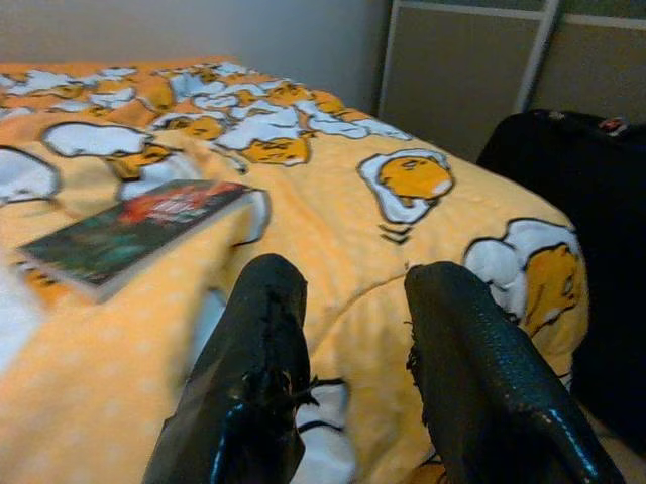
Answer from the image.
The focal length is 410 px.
The estimated depth of the spot at <118, 140> from the camera is 589 mm.
For the spot at <133, 285> versus the spot at <75, 463>, closer to the camera is the spot at <75, 463>.
The depth offset of the spot at <530, 66> relative to the spot at <447, 253> is 702 mm.
The spot at <20, 277> and the spot at <383, 464> sit about 411 mm from each other.
The distance between the lens and the spot at <383, 464> is 440 mm.
The real-world distance between the spot at <447, 253> and the spot at <530, 66> is approximately 991 mm.
The z-distance from the camera to the spot at <20, 277> is 398 mm.
